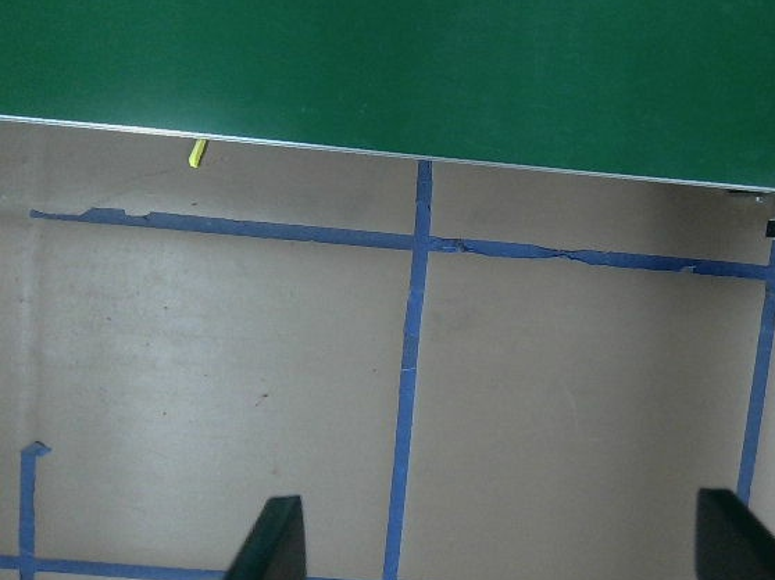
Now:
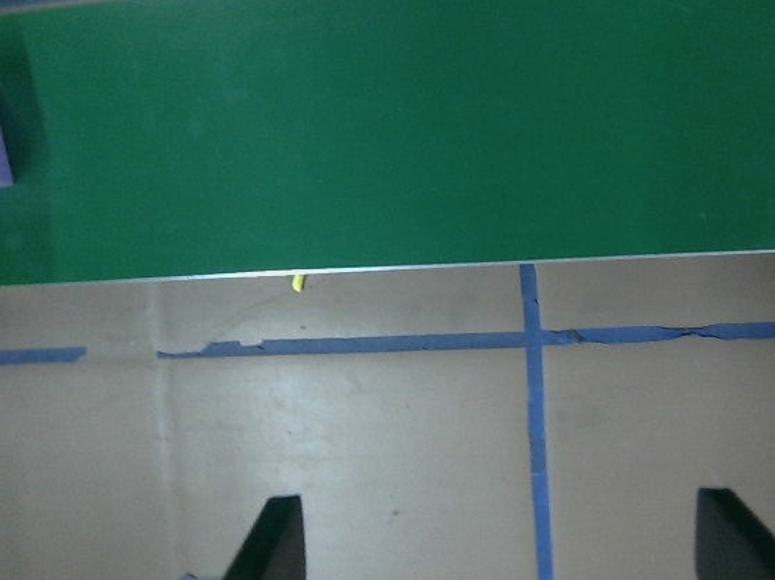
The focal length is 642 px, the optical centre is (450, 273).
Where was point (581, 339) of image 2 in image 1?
[465, 248]
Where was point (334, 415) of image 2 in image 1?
[215, 295]
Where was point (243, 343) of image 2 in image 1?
[128, 212]
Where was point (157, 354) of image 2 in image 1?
[31, 213]
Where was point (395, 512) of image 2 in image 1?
[265, 396]
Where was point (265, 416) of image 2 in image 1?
[143, 289]
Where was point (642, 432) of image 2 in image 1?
[507, 340]
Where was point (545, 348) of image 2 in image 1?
[430, 253]
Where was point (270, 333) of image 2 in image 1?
[158, 205]
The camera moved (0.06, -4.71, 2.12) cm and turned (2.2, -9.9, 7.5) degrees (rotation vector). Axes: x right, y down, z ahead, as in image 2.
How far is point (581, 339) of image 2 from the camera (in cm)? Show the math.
In image 1: (465, 248)
Lens distortion: small
With the camera's turn undone = (465, 248) rotated by (-2.2, 9.9, -7.5) degrees = (575, 263)
Shift in y = 263 - 339 = -76 px
Pixels from centre = 263 - 273 = -10 px
Depth = (focal length * move down - pixels from centre * move ahead) / shift = (642 * (-4.71) - (-10) * 2.12) / (-76) = (-3023.82 - (-21.2)) / (-76) = -3002.62 / (-76) = 39.5 cm
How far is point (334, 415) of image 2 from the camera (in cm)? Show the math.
In image 1: (215, 295)
Lens distortion: small
With the camera's turn undone = (215, 295) rotated by (-2.2, 9.9, -7.5) degrees = (340, 340)
Shift in y = 340 - 415 = -75 px
Pixels from centre = 340 - 273 = 67 px
Depth = (focal length * move down - pixels from centre * move ahead) / shift = (642 * (-4.71) - 67 * 2.12) / (-75) = (-3023.82 - 142.04) / (-75) = -3165.86 / (-75) = 42.2 cm
